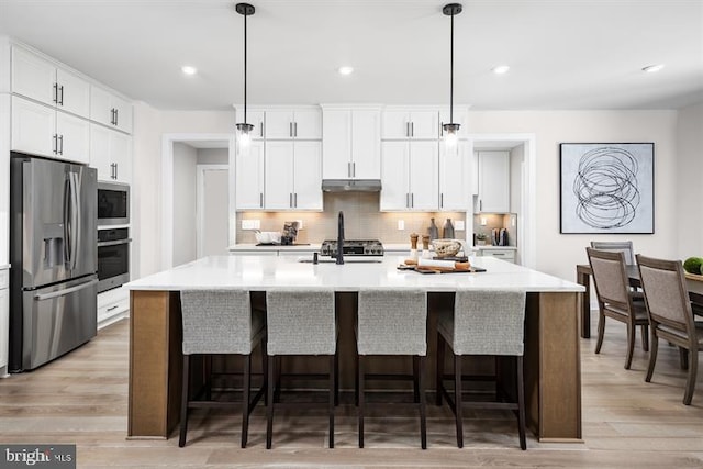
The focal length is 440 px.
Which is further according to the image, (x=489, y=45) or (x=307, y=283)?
(x=489, y=45)

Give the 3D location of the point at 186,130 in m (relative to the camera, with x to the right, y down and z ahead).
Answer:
(-2.07, -1.31, 5.50)

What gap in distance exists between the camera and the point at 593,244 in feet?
14.7

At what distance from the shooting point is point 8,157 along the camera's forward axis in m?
3.30

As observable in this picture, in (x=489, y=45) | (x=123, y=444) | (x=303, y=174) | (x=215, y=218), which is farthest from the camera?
(x=215, y=218)

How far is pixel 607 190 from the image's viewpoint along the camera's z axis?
5.41m

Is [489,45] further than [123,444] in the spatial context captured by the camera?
Yes

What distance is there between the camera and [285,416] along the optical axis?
8.55 ft

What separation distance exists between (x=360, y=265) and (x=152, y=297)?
139cm

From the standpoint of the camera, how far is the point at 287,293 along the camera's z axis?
2221 millimetres

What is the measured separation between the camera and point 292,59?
375 cm

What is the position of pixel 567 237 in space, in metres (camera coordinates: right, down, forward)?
(2.68, 0.04, 5.45)

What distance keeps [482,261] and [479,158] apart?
3.73 metres

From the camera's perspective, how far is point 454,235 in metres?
5.45

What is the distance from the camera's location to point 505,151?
261 inches

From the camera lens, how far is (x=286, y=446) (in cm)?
228

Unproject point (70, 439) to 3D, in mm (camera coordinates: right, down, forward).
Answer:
(-1491, 1091, 2334)

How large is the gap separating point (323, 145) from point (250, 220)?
4.36 ft

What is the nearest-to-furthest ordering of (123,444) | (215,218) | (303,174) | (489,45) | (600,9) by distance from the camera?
(123,444) → (600,9) → (489,45) → (303,174) → (215,218)

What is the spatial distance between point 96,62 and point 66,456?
316cm

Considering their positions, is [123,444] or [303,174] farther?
[303,174]

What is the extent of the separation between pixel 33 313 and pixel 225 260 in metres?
1.52

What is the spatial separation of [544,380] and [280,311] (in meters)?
1.42
